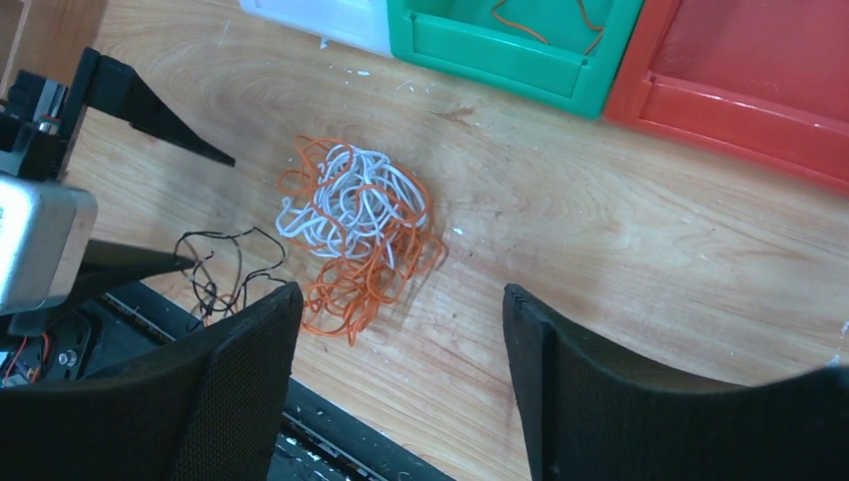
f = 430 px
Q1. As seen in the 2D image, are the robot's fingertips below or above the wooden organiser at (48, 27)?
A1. Below.

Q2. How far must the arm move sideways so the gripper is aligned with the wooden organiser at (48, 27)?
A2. 30.5 cm to the left.

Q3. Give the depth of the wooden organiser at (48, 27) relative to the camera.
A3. Approximately 35.6 cm.

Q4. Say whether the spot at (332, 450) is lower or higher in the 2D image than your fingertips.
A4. Lower.

